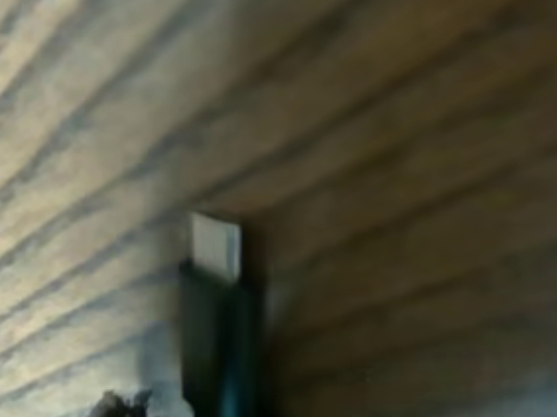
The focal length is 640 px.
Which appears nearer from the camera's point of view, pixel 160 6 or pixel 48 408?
pixel 160 6

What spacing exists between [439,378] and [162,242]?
41 mm

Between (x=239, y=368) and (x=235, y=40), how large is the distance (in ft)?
0.146

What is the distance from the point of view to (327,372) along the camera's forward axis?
0.090 meters

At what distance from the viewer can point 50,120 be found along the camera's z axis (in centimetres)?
8.7

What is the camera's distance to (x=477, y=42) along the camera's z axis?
0.065m

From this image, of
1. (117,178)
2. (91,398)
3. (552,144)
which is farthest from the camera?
(91,398)

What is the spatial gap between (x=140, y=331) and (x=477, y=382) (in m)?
0.049

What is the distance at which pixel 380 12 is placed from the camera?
0.066 metres

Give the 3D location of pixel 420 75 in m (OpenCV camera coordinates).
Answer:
(0.014, -0.014, 0.068)

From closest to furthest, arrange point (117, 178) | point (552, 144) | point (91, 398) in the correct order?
point (552, 144) < point (117, 178) < point (91, 398)

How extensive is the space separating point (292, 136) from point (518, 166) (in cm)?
2.4

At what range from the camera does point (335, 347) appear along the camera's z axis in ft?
0.286

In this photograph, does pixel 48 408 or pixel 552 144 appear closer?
pixel 552 144

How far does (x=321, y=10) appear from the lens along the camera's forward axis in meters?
0.068

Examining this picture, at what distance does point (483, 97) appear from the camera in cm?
6.7

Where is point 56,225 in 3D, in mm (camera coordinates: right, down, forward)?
(-35, 3, 96)

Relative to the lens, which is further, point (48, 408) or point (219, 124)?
point (48, 408)

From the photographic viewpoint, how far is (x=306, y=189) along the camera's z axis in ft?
0.257

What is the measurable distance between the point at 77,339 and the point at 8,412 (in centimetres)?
3.3

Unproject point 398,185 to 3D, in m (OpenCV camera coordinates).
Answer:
(0.013, -0.003, 0.074)

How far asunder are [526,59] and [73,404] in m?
0.094

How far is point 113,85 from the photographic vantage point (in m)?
0.081
